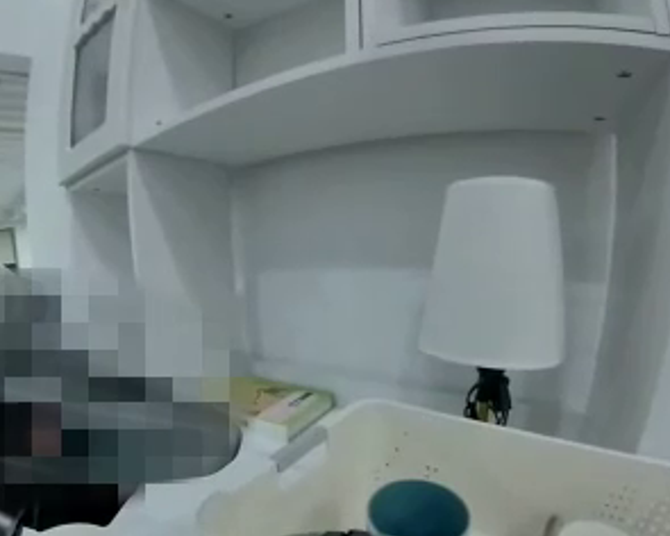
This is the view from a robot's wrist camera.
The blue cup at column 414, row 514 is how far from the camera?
22.1 centimetres
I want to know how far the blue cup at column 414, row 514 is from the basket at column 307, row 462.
10.8 centimetres
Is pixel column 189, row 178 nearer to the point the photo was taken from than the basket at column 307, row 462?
No
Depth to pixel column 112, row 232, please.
76.1 centimetres
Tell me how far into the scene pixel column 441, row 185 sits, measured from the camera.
56.1 centimetres
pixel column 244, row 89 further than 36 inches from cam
No
